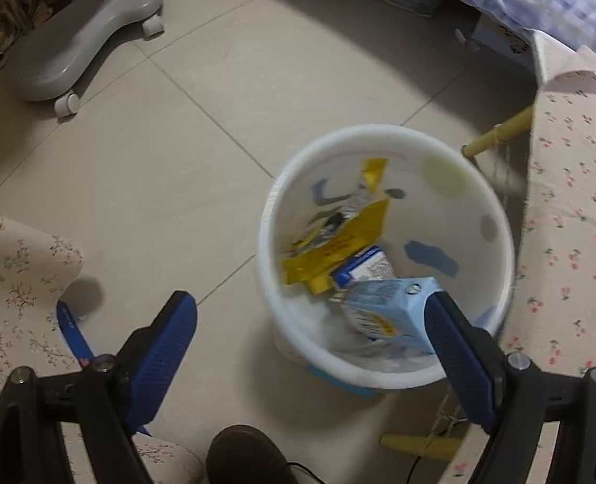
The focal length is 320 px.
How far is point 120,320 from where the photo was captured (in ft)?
1.573

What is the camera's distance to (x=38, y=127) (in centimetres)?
60.7

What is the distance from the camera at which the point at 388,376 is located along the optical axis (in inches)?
6.94

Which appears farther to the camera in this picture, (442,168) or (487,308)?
(442,168)

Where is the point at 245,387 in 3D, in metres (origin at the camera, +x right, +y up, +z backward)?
(-0.080, -0.223, -0.453)

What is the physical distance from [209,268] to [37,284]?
277mm

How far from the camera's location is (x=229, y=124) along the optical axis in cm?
59.2

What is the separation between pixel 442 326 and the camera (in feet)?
0.314

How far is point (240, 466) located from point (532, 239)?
41.7cm

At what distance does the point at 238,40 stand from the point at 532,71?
837 mm

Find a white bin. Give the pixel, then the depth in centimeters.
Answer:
(455, 190), 24.0 centimeters

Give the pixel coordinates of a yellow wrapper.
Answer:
(334,243)

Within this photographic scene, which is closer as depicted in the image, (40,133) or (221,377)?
(221,377)

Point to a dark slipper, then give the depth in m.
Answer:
(244, 474), 0.335 m

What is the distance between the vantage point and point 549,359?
16.8cm

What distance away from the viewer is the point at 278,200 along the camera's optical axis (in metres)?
0.202

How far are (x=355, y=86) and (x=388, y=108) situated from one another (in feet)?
0.287

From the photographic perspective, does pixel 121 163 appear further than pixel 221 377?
Yes

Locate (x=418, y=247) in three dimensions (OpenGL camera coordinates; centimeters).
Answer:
(13.1, -0.8, -33.9)

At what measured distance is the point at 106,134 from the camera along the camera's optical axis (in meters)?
0.592
